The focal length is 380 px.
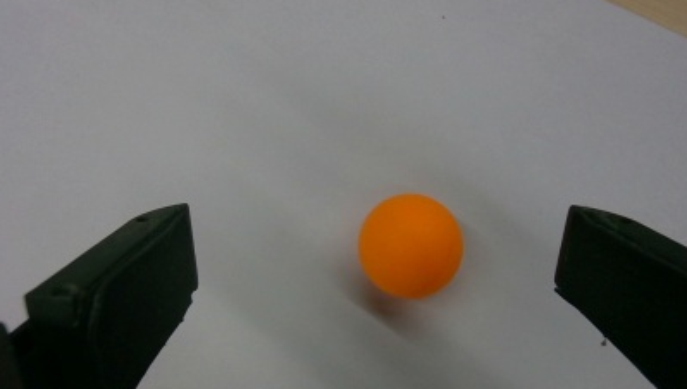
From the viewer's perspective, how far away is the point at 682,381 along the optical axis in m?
0.06

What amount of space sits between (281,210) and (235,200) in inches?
0.86

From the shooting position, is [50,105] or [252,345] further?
[50,105]

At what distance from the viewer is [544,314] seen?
0.510ft

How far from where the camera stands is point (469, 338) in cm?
15.1

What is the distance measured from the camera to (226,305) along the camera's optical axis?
0.502 ft

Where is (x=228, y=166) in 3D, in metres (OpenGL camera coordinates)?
(-0.054, 0.013, -0.176)

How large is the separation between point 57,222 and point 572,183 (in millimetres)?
237

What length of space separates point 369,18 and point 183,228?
6.98 inches

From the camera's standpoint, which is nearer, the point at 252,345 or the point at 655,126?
the point at 252,345

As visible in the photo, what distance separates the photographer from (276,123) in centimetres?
18.6

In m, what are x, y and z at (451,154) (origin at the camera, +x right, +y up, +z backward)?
(0.053, 0.020, -0.182)

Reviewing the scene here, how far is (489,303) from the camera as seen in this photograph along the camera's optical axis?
0.16m

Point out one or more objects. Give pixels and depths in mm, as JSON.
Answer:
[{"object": "ball", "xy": [412, 245], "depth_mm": 128}]

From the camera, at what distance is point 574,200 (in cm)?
17.5

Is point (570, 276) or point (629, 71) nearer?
point (570, 276)

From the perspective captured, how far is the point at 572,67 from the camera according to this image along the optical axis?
203mm

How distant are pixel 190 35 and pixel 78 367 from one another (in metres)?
0.19
